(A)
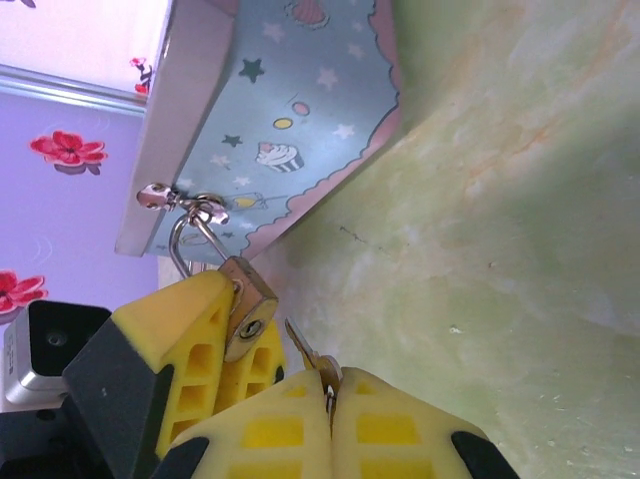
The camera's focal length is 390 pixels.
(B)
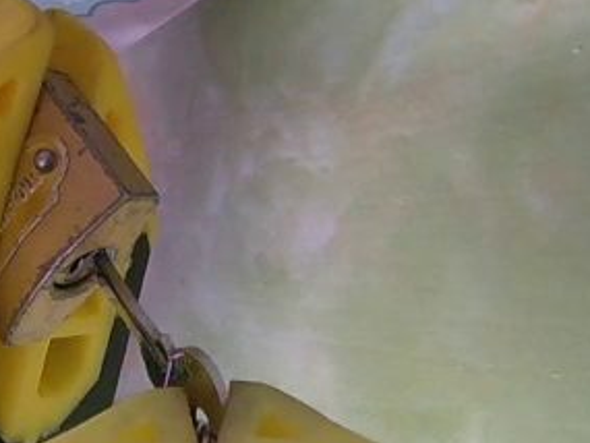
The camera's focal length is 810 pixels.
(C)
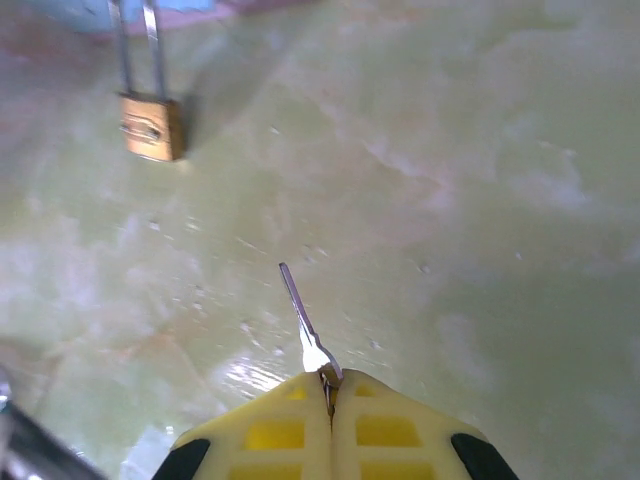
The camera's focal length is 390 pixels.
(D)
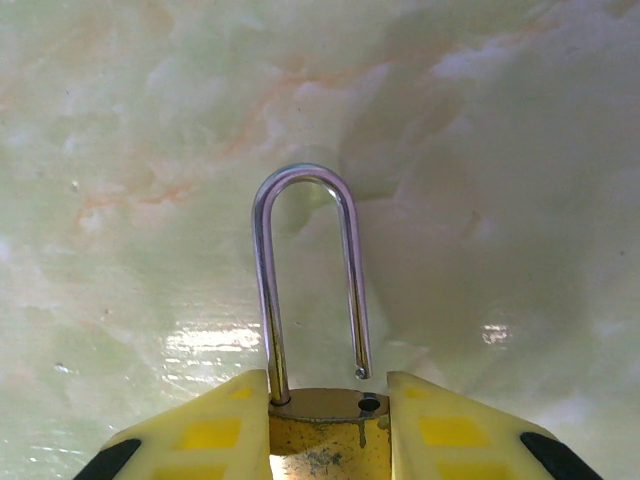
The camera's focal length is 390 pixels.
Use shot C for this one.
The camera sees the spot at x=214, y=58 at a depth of 7.0 inches.
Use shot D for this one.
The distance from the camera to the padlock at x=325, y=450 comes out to 3.0 inches.
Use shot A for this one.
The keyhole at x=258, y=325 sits 5.5 inches from the camera.
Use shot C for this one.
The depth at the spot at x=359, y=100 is 5.8 inches.
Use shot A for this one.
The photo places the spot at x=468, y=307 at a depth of 5.0 inches.
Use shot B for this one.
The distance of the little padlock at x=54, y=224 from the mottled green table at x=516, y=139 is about 2.9 inches.
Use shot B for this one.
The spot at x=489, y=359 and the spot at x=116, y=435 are 2.9 inches apart.
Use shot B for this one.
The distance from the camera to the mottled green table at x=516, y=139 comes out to 5.1 inches.
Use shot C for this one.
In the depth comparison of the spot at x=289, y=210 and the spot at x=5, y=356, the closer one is the spot at x=289, y=210.
